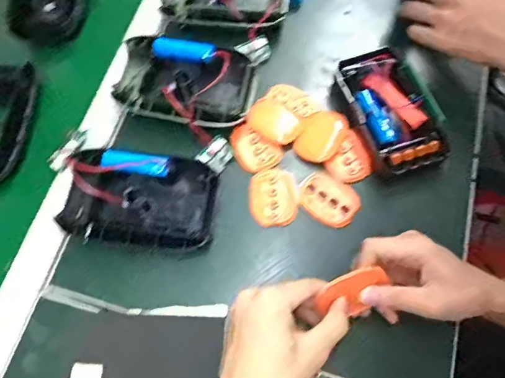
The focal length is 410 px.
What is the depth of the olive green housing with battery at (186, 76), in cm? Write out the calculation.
Opposite edges: (123, 72), (255, 95)
True size ~ 15.3 cm
Size in pixels = sqrt((255 - 123)**2 + (95 - 72)**2) = 134 px
Distance from the camera = focal length * true size / size in pixels = 410 * 15.3 / 134 = 46.8 cm
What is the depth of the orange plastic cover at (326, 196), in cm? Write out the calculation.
Opposite edges: (300, 183), (354, 216)
True size ~ 6.6 cm
Size in pixels = sqrt((354 - 300)**2 + (216 - 183)**2) = 63 px
Distance from the camera = focal length * true size / size in pixels = 410 * 6.6 / 63 = 43.0 cm
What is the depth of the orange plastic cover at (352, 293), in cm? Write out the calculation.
Opposite edges: (317, 312), (387, 275)
True size ~ 6.7 cm
Size in pixels = sqrt((387 - 317)**2 + (312 - 275)**2) = 79 px
Distance from the camera = focal length * true size / size in pixels = 410 * 6.7 / 79 = 34.8 cm
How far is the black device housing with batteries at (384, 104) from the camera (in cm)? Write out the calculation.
Opposite edges: (359, 54), (426, 166)
True size ~ 14.2 cm
Size in pixels = sqrt((426 - 359)**2 + (166 - 54)**2) = 131 px
Distance from the camera = focal length * true size / size in pixels = 410 * 14.2 / 131 = 44.4 cm
